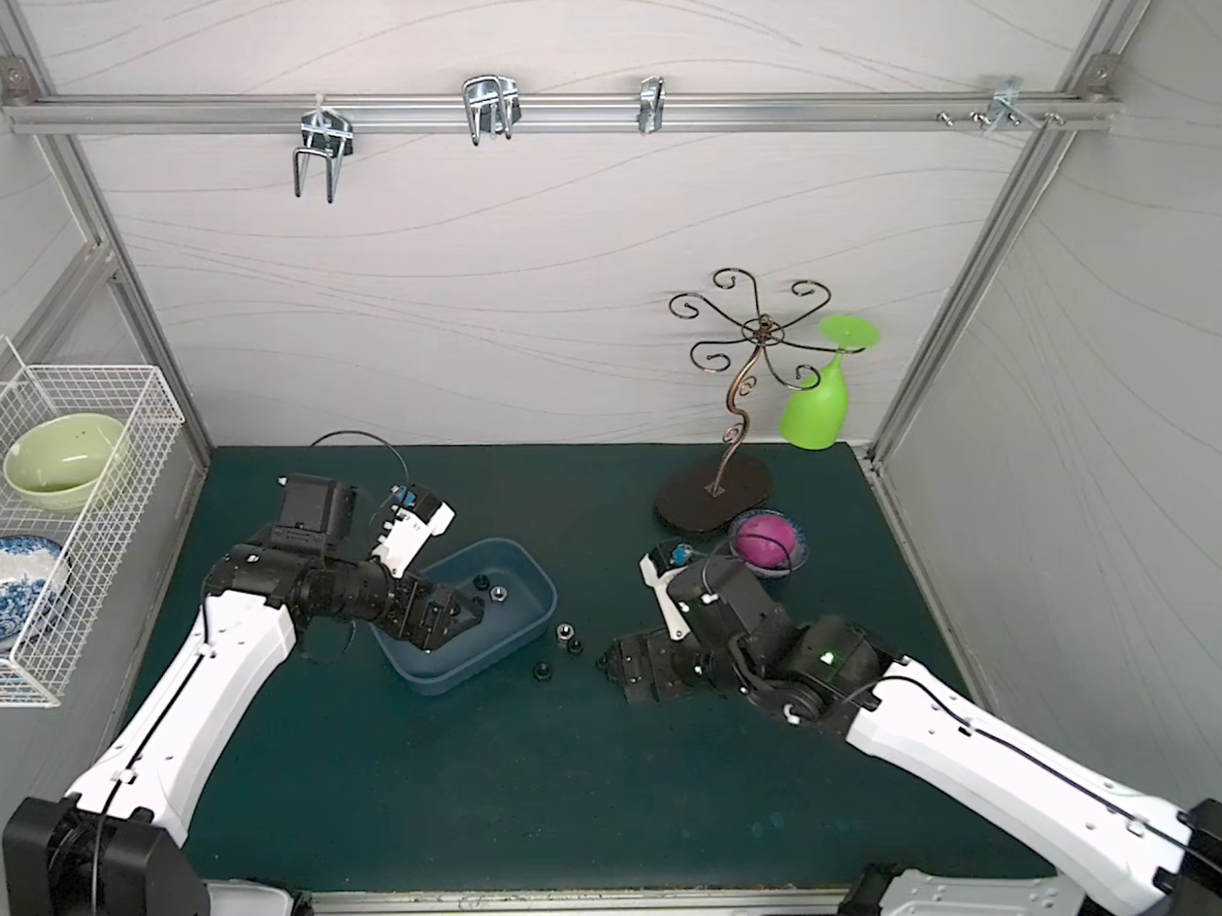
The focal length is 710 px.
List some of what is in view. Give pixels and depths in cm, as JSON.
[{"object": "small metal hook", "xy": [650, 114], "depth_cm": 79.2}, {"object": "metal hook", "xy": [1005, 104], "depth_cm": 78.0}, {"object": "metal double hook", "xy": [325, 131], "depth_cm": 79.7}, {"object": "dark metal jewelry stand", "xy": [703, 503], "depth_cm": 115.9}, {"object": "green ceramic bowl", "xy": [57, 463], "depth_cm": 72.9}, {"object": "green plastic goblet", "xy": [812, 419], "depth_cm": 97.3}]
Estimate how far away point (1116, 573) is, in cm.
79.0
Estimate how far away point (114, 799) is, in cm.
42.1
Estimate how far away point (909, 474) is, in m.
1.21
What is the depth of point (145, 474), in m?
0.74
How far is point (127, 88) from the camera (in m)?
0.81
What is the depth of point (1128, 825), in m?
0.42
